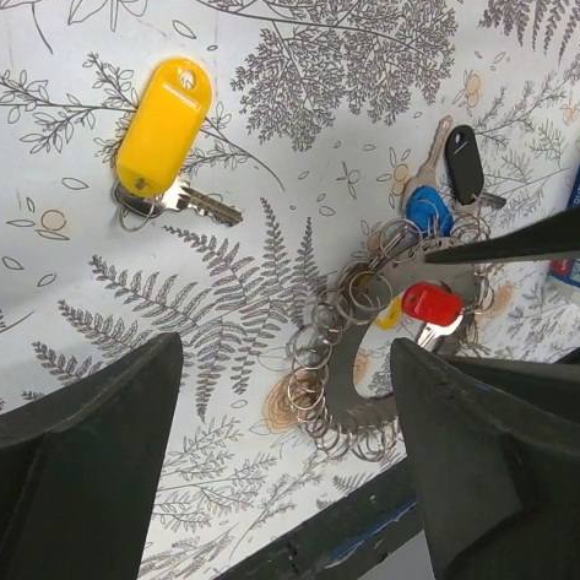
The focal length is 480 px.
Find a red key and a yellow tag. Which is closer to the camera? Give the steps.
Red key: at (427, 303), depth ≈ 28.7 cm
Yellow tag: at (173, 107), depth ≈ 16.3 cm
Comparison: 16.3 < 28.7
Closer to the camera: yellow tag
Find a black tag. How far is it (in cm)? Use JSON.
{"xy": [462, 157], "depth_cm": 26.1}
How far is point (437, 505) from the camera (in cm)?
10.3
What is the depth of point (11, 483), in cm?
6.1
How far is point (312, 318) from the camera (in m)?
0.248
